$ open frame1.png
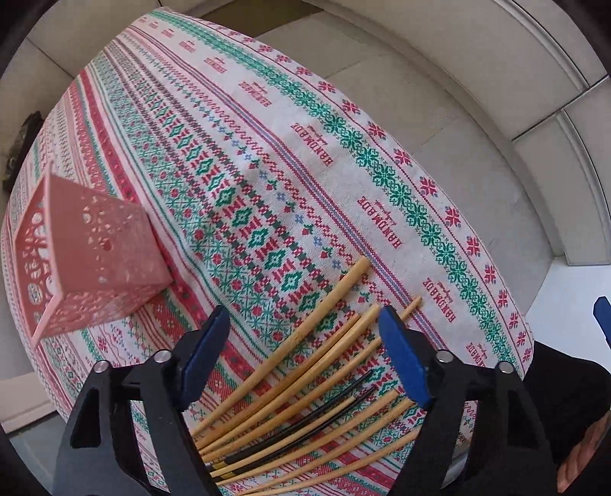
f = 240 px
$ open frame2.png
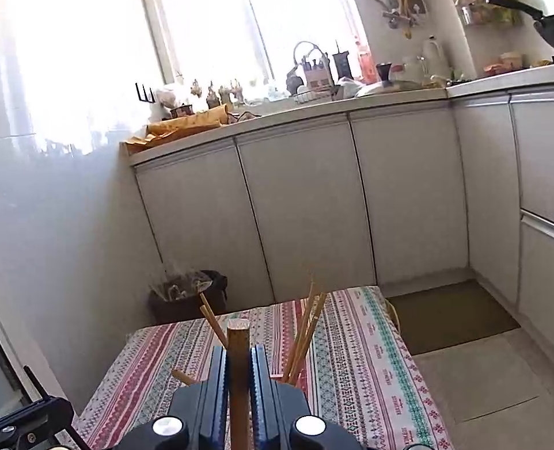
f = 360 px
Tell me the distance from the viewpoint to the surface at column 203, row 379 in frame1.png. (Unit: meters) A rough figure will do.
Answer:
approx. 0.07 meters
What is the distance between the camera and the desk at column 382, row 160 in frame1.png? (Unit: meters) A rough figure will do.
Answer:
approx. 0.15 meters
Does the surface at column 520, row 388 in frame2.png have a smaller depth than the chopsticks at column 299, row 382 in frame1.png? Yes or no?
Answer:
no
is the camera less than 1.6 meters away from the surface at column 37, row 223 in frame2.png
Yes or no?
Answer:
yes
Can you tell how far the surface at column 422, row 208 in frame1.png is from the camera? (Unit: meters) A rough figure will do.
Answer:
approx. 0.15 meters
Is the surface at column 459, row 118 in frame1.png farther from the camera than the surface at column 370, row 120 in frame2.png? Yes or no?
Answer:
no
